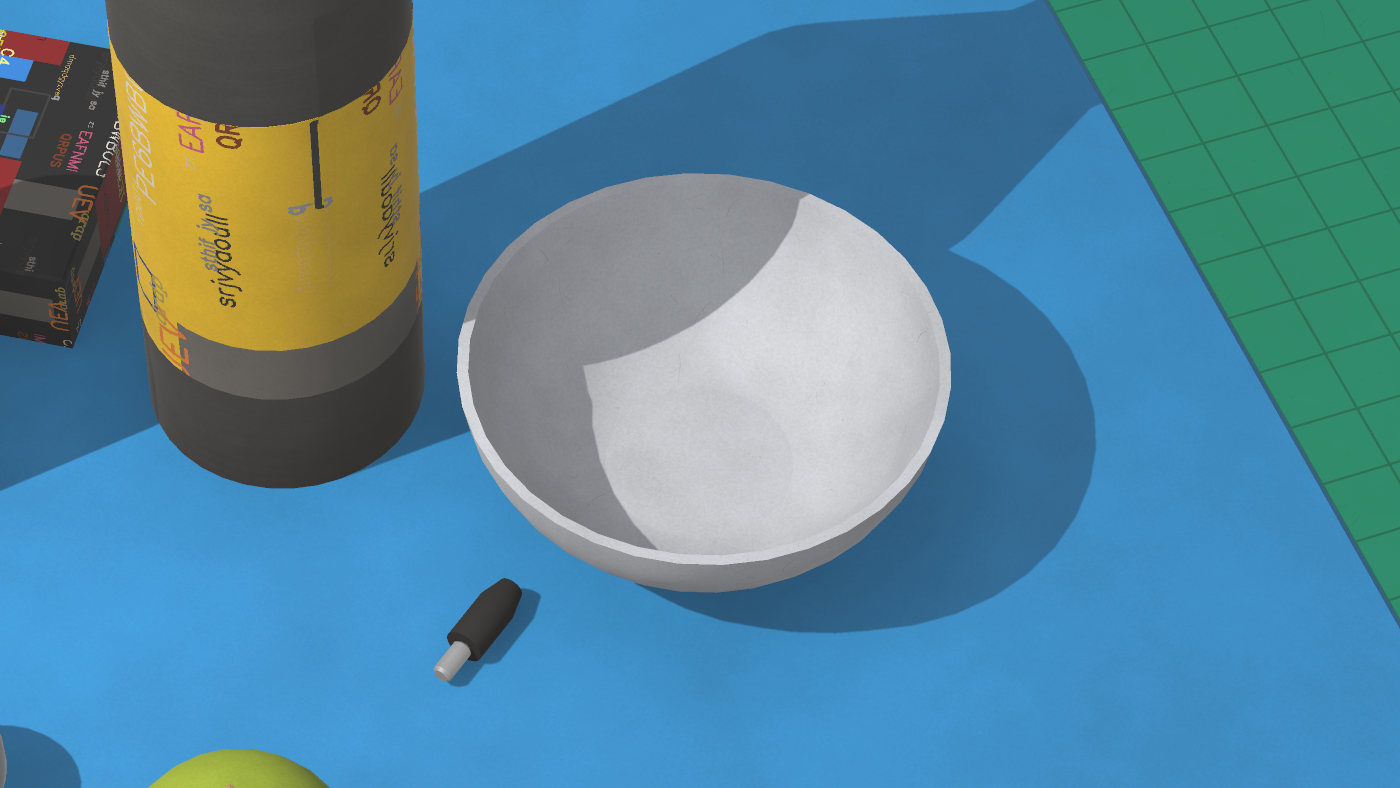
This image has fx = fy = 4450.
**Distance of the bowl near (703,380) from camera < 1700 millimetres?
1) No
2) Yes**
2)

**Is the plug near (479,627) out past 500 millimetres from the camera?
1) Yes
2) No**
1)

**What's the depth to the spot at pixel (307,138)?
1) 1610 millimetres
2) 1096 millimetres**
2)

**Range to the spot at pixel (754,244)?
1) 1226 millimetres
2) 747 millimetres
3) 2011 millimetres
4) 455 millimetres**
1)

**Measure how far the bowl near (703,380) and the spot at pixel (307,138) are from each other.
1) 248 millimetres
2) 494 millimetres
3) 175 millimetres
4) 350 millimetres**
3)

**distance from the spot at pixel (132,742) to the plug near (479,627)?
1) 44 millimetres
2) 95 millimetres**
2)

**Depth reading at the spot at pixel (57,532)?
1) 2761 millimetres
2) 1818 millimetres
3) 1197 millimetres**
3)

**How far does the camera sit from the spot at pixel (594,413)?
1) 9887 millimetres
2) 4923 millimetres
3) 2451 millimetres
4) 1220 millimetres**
4)

